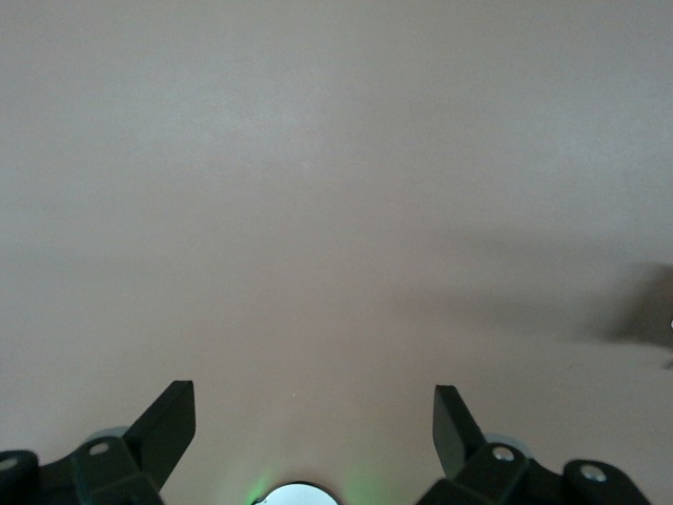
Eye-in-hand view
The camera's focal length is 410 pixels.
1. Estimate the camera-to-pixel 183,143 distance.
Roughly 583 mm.
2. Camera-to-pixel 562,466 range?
It's 615 mm away.
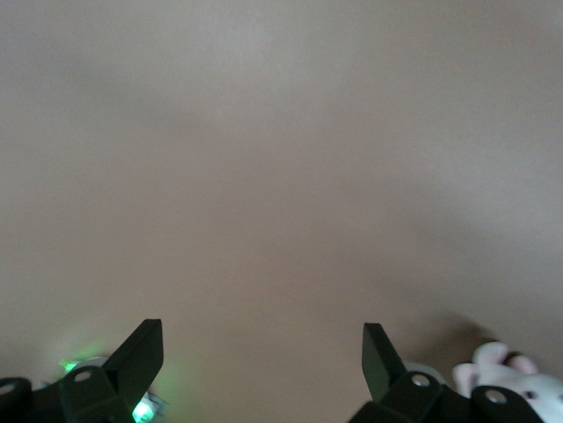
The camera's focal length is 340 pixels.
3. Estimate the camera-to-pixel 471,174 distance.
Roughly 477 mm.
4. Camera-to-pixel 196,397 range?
It's 657 mm away.
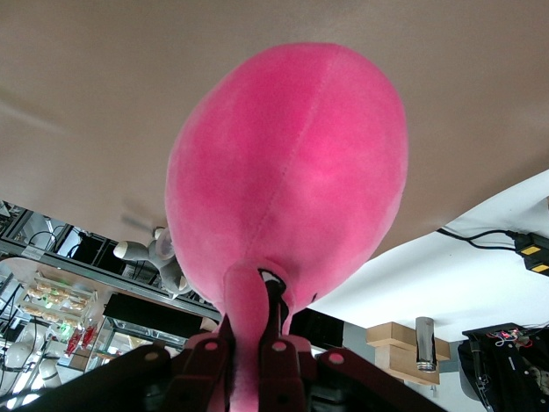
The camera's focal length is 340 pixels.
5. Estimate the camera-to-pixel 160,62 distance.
Roughly 520 mm.
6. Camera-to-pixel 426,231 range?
It's 764 mm away.
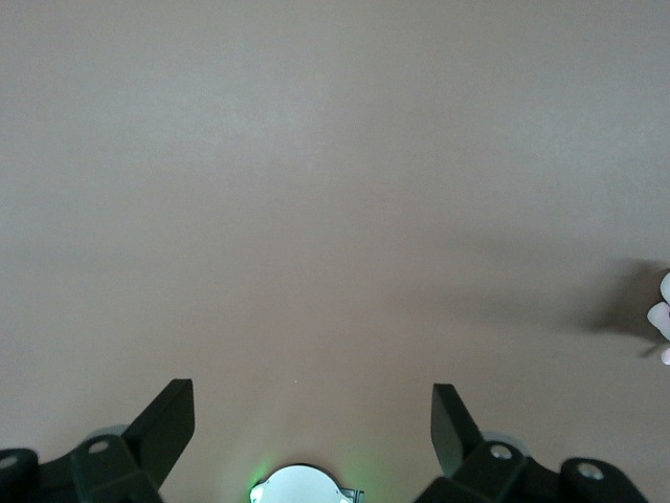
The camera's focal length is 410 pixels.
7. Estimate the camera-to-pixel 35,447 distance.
Roughly 755 mm.
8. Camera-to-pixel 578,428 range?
It's 647 mm away.
